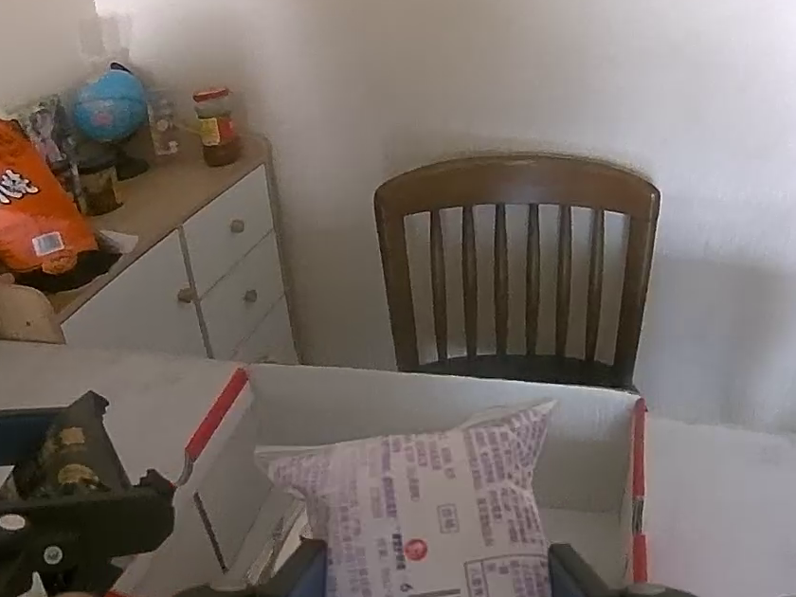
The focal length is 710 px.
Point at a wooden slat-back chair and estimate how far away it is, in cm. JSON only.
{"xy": [515, 275], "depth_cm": 119.1}
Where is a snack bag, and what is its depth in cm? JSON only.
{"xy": [6, 199], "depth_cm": 68.3}
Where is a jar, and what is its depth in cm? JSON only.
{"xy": [215, 116], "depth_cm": 110.3}
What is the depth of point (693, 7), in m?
0.901
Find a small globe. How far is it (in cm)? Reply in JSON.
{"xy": [108, 101], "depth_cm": 106.8}
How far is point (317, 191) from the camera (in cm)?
124.0
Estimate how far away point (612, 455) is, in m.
0.465
